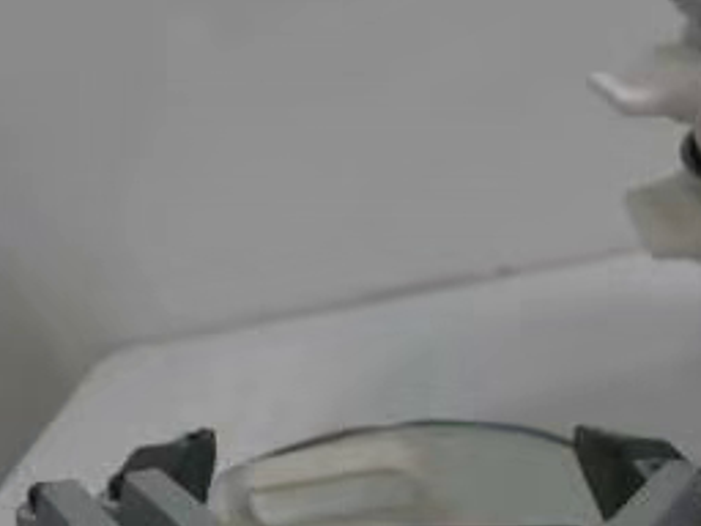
Question: Is the spot at [299, 294] or the spot at [696, 442] the nearer one? Reply in plain English.
Answer: Going with the spot at [696, 442].

Question: Determine whether the spot at [28, 99] is located at a distance greater than 1000 mm from the camera. Return a boolean.
Answer: false

Question: Distance, the spot at [299, 294] to the spot at [696, 442] in millimetres? Reply in plain English.
Answer: 379 mm

Question: Checking: how far is the spot at [130, 75] from the spot at [28, 99] in millimetres? Reply in plain English.
Answer: Approximately 88 mm.

Question: Tell me the distance from the viewpoint to the spot at [130, 75]. I need it in millimetres. Reply in plain English.
Answer: I'd estimate 712 mm.

Question: Measure the spot at [584, 220] to the spot at [132, 141], straight line. I need it in millimetres. Reply in plain English.
Answer: About 371 mm apart.

